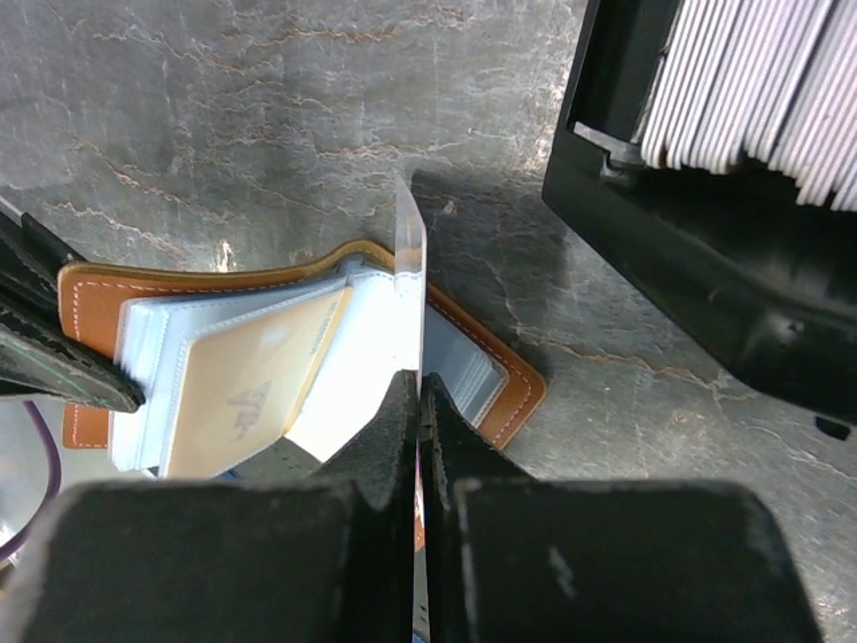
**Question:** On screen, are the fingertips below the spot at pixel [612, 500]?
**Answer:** No.

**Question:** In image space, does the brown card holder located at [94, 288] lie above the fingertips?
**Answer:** Yes.

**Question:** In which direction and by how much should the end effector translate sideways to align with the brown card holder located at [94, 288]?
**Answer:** Left 7.4 centimeters.

